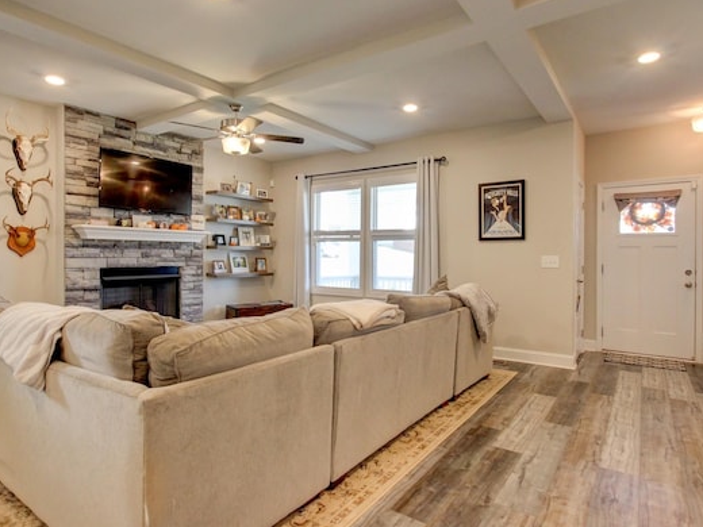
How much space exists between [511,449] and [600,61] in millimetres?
2762

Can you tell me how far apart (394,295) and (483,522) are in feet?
4.47

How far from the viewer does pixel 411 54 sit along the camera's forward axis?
2.92m

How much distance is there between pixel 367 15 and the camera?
8.72ft

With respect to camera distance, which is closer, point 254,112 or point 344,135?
point 254,112

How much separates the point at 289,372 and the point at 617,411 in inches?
102

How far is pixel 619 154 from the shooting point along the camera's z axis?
16.1 feet

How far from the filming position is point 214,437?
58.9 inches

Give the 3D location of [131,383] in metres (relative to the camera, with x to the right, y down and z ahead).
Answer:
(-0.71, 0.38, 1.44)

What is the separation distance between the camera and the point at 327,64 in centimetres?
321

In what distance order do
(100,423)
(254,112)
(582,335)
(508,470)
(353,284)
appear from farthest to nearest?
1. (353,284)
2. (582,335)
3. (254,112)
4. (508,470)
5. (100,423)

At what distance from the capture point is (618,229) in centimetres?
497

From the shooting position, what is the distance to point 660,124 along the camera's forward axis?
4671 mm

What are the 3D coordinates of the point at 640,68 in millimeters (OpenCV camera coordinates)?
(2167, -1469, 3309)

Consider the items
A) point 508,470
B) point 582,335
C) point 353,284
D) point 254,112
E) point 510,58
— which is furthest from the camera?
point 353,284

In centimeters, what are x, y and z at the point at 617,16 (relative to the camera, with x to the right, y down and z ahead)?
(158, -147, 262)

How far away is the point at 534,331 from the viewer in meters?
4.60

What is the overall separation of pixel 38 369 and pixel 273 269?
5.05 meters

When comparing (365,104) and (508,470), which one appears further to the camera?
(365,104)

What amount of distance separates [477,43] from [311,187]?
3.69 meters

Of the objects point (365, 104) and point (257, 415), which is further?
point (365, 104)

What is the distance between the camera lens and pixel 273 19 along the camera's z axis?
272 centimetres

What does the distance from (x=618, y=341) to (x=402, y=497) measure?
4.06 metres
